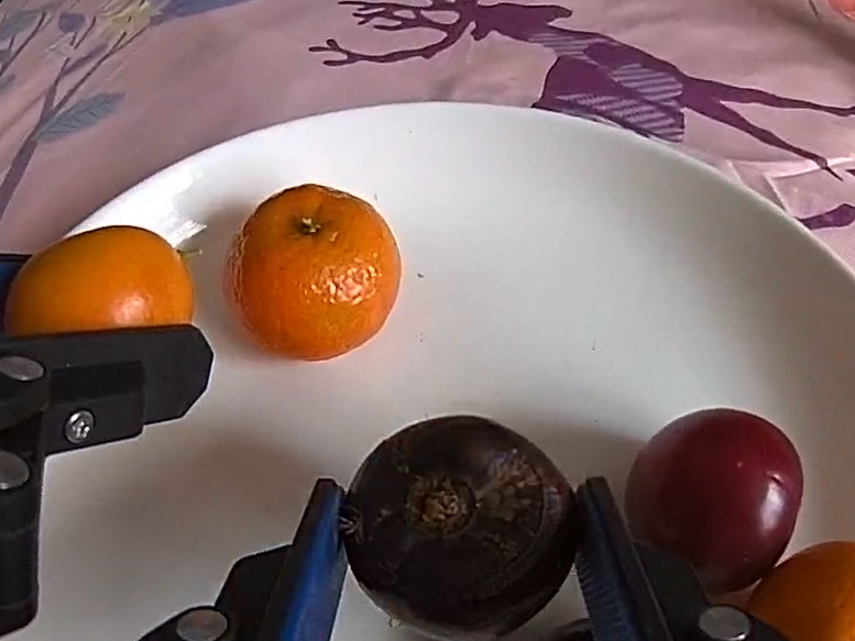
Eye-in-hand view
If the red plum is dragged toward the dark brown round fruit at pixel column 460, row 527, which side of the red plum trails, left or right?
A. right
B. left
-> A
If image x increased to the left instead, would the x of the red plum minus the x of the dark brown round fruit at pixel column 460, row 527 be positive or negative?
A. negative
B. positive
-> A
If you guide a person facing the camera toward the small mandarin at pixel column 839, row 598 by clock directions, with 12 straight ahead, is it closer to 3 o'clock or 9 o'clock?
A. 3 o'clock
B. 9 o'clock
-> B
